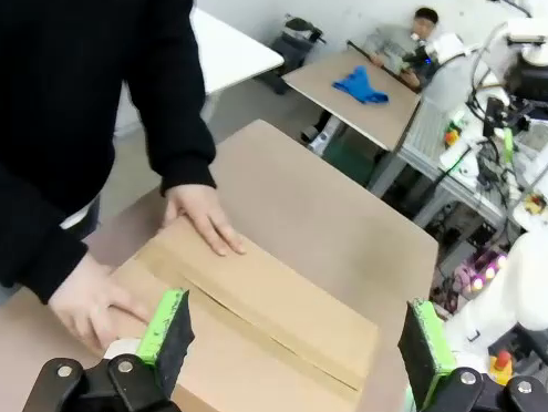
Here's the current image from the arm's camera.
I'm trying to figure out if the spot at [274, 205] or the spot at [279, 322] is closer to the camera. Which?

spot at [279, 322]

For my depth test, please say which of the spot at [485, 290] and the spot at [279, 171] is the farther object.

spot at [279, 171]

How far away from the viewer does the spot at [281, 10] sit in centimeters?

295.0

Which is nearer in depth, the spot at [465, 186] or the spot at [146, 264]?

spot at [146, 264]

Could you work out the distance between the spot at [281, 10] and the spot at [465, 186] in centimeters?

212.4

